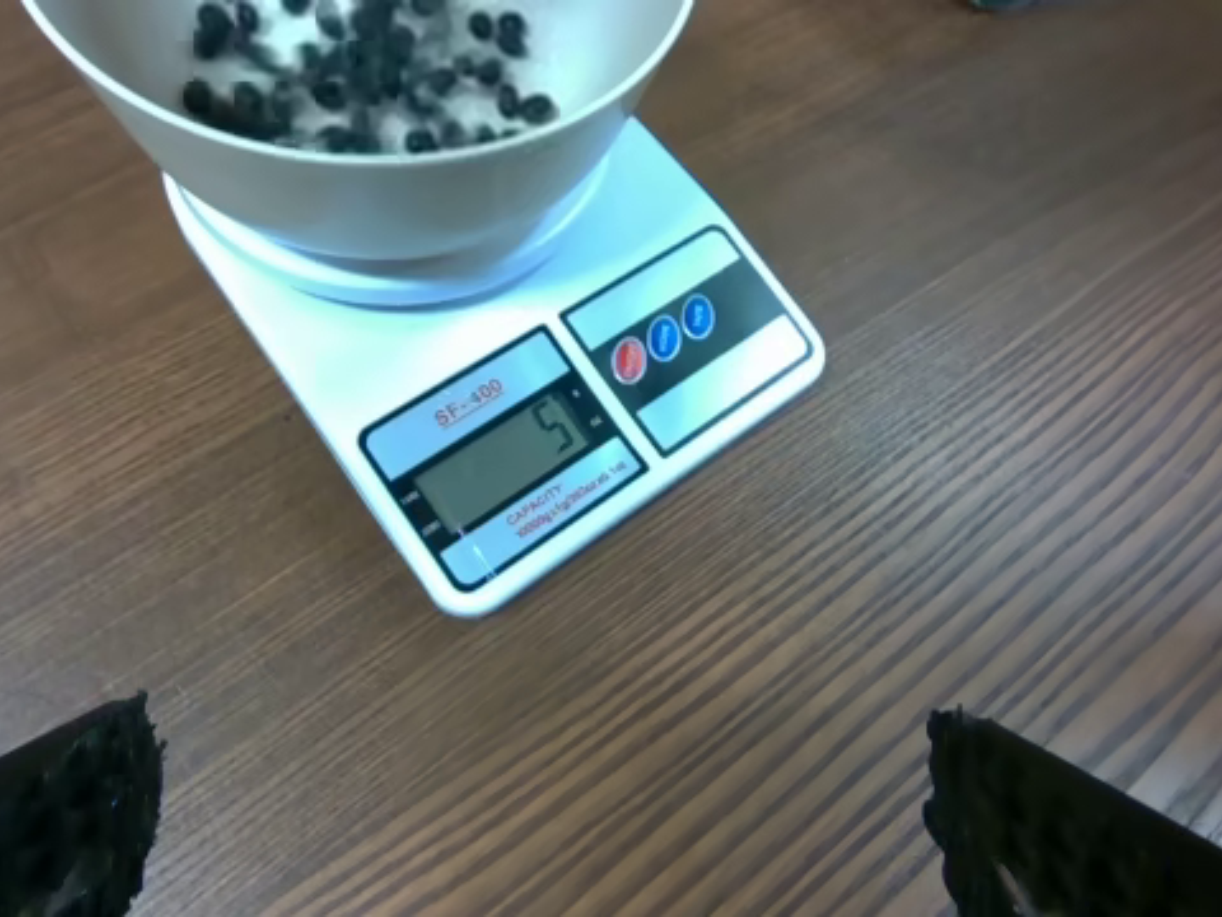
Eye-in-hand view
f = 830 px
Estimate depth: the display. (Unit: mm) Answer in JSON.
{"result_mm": 239}

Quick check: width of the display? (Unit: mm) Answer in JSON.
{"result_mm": 19}

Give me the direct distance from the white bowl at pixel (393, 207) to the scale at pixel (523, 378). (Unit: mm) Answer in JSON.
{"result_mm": 74}

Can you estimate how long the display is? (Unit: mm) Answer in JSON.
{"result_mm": 50}

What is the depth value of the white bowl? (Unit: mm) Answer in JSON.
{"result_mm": 188}

